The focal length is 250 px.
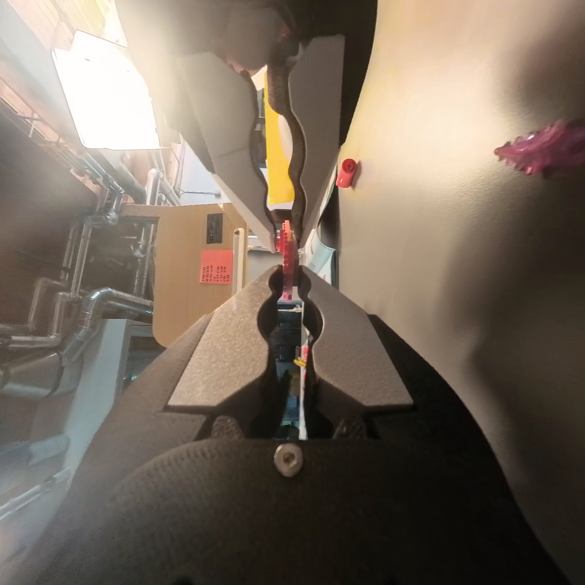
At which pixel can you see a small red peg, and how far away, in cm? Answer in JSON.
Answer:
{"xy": [347, 172], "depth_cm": 24.3}

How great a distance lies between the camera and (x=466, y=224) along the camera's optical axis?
0.100 metres

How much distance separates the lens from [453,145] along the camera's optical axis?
0.108 metres

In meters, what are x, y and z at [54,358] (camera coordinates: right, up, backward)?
(-2.240, -0.623, -2.309)

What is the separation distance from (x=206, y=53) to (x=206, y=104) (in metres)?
0.015

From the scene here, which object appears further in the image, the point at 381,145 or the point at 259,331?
the point at 381,145

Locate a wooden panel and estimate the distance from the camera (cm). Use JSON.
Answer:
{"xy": [189, 253], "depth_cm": 58.0}

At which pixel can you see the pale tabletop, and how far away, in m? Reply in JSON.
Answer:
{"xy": [443, 221], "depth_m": 0.113}

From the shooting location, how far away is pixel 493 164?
8.8cm

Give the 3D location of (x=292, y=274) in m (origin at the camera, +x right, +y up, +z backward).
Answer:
(0.000, 0.009, -0.126)

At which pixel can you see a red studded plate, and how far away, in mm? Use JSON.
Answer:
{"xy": [289, 253], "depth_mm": 127}

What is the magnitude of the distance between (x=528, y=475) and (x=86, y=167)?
11.652 feet

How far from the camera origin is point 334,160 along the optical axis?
12.7 cm

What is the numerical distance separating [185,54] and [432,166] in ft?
0.382

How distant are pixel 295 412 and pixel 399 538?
478.4cm

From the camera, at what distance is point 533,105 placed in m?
0.075

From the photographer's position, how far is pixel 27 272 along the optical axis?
238.9 cm

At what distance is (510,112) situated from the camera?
0.082 metres

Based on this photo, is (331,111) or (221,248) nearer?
(331,111)

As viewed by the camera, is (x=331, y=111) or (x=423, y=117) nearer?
(x=331, y=111)

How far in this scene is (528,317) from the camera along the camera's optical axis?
74 mm
